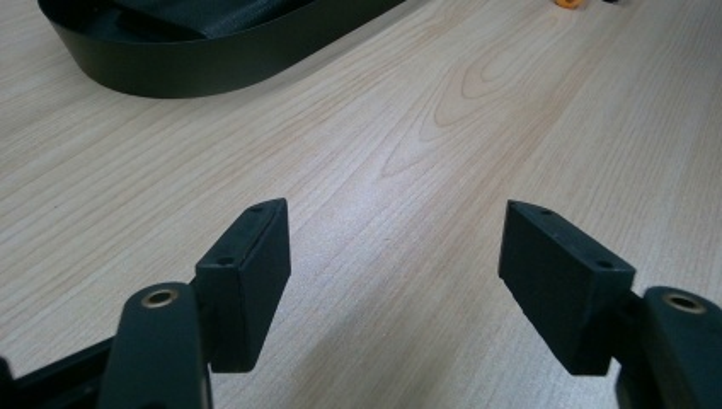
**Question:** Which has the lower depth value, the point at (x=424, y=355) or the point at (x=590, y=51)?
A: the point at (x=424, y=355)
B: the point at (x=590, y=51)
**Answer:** A

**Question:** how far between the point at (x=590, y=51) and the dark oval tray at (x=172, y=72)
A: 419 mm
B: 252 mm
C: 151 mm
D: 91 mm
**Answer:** B

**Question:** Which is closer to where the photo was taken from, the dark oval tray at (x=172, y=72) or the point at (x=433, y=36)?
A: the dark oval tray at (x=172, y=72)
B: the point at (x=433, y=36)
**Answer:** A

